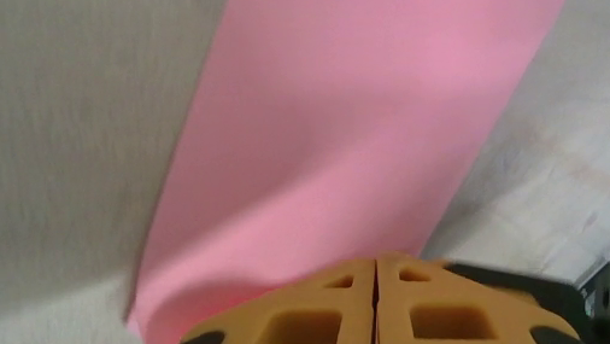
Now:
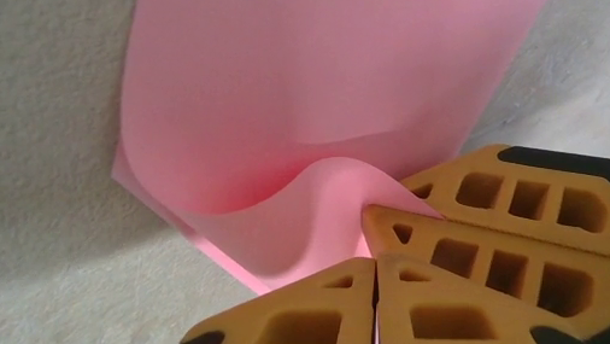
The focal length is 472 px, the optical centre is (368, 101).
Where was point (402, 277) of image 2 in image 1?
on the gripper
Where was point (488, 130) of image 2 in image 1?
[449, 223]
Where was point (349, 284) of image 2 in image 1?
on the gripper
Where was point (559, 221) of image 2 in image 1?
hidden
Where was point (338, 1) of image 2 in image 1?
[314, 167]
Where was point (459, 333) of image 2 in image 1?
on the gripper
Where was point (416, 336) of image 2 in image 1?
on the gripper
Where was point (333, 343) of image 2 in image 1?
on the gripper
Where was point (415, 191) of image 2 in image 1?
hidden
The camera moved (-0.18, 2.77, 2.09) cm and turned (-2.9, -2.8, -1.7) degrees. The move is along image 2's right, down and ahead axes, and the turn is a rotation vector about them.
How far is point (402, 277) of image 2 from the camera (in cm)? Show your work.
Match in image 1: it moves with the camera, so can't triangulate
Depth by eye ≈ 8.1 cm
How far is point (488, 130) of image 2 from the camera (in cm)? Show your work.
Match in image 1: (449, 223)
Lens distortion: small
Without the rotation = (449, 223) rotated by (2.9, 2.8, 1.7) degrees = (469, 202)
Disparity in y = 202 - 130 = 72 px
Pixels from centre = 202 - 101 = 101 px
Depth = (focal length · move down - pixels from centre · move ahead) / disparity = (472 · 2.77 - 101 · 2.09) / 72 = (1307.44 - 211.09) / 72 = 1096.35 / 72 = 15.2 cm
